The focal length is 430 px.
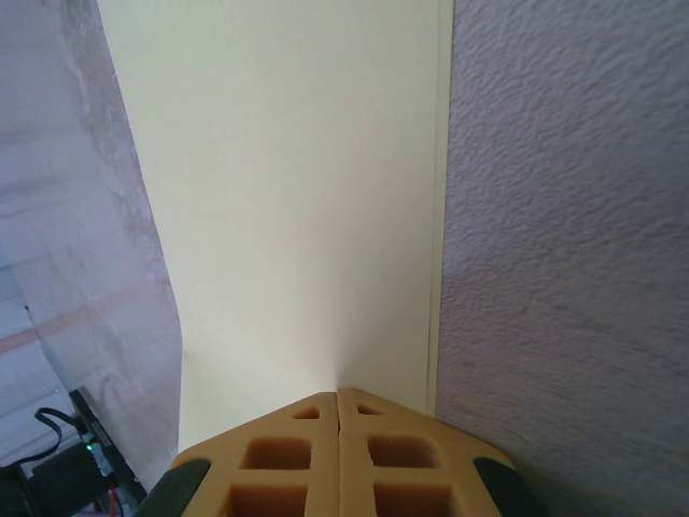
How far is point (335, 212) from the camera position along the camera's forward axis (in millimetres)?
71

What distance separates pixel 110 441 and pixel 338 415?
47.6 centimetres

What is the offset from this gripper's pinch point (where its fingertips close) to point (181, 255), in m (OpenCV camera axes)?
(-0.048, -0.034, 0.031)

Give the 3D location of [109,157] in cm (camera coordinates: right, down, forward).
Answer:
(-7.6, -3.2, 13.8)

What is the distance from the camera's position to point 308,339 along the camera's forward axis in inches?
3.62

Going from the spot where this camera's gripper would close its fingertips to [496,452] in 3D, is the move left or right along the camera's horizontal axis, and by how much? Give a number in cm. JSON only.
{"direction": "right", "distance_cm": 2.3}

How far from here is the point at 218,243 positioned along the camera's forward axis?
106 millimetres

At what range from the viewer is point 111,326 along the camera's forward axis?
23.7 cm

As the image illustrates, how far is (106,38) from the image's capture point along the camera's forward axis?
0.11 meters

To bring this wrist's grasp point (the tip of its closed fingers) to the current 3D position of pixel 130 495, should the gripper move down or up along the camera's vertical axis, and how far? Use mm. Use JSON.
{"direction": "down", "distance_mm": 208}

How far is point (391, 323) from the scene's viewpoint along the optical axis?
0.233ft

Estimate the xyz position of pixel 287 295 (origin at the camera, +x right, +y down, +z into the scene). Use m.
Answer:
(-0.012, 0.009, 0.091)

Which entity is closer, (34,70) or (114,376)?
(34,70)

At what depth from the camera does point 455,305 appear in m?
0.06

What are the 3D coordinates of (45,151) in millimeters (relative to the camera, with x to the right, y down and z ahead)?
(-138, -49, 196)

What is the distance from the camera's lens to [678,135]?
0.04 metres

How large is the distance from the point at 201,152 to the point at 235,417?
0.09m

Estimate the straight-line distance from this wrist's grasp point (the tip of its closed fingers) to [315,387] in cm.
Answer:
0.8

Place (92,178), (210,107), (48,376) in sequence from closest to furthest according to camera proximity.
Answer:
1. (210,107)
2. (92,178)
3. (48,376)

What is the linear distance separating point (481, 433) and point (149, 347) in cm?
17.0

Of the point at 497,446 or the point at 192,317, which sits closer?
the point at 497,446

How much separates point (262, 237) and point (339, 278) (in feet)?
0.07

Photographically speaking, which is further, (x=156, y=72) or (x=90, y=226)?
(x=90, y=226)

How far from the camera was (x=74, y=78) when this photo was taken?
0.441 feet

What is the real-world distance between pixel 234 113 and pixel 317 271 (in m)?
0.03

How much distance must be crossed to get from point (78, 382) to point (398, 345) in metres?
0.54

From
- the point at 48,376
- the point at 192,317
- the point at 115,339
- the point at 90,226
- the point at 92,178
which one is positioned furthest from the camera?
the point at 48,376
